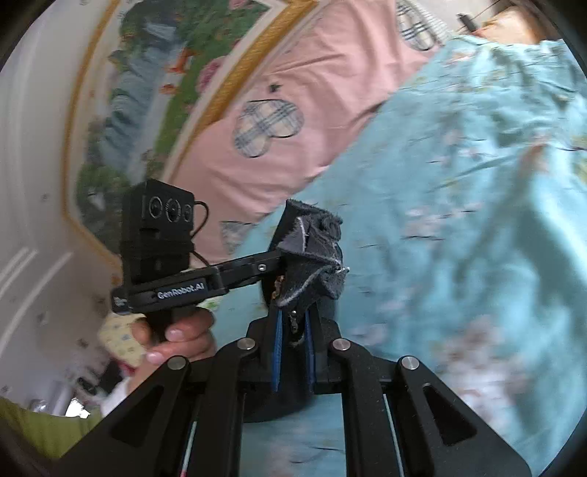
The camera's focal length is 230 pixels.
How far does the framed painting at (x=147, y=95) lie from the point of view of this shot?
around 70.6 centimetres
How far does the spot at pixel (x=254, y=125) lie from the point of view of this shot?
around 59.6 centimetres
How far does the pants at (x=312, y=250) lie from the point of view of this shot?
around 11.9 centimetres
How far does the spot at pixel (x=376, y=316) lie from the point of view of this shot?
around 18.5 centimetres
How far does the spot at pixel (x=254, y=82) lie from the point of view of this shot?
around 66.8 centimetres
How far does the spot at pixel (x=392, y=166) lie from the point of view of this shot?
around 31.5 centimetres
